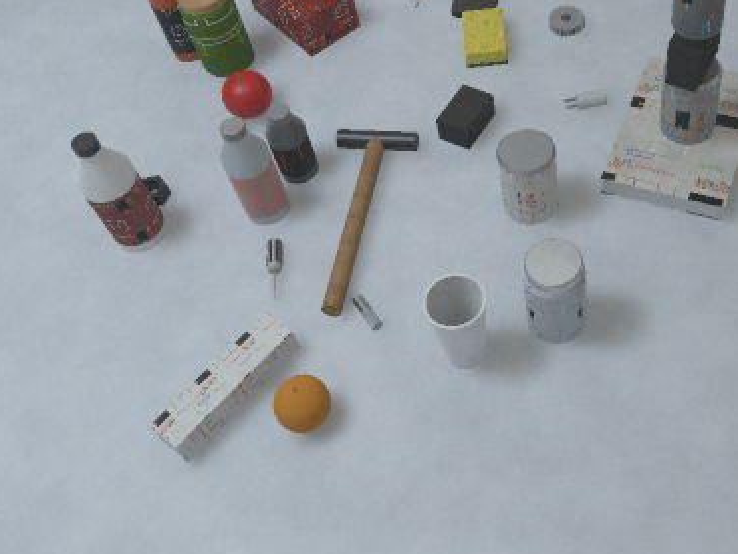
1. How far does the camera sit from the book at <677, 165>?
About 46.7 in
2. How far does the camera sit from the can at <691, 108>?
About 44.8 in
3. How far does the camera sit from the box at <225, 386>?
About 44.5 in
